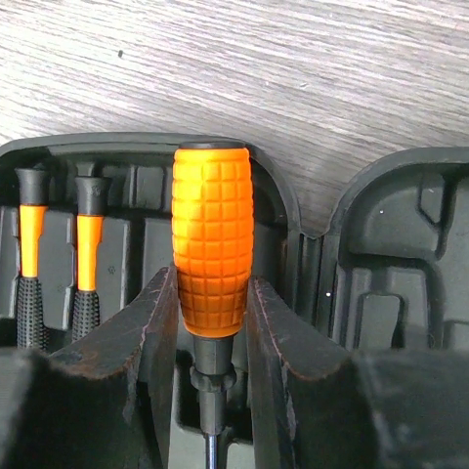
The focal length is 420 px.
If I push the stubby screwdriver located at column 91, row 186 from its left side, will it move toward the centre or away from the centre of the photo?
toward the centre
Would a hand coming straight in from the left edge of the frame pass the large orange-handled screwdriver located at column 212, row 207's horizontal position before reaching the stubby screwdriver located at column 91, row 186's?
no
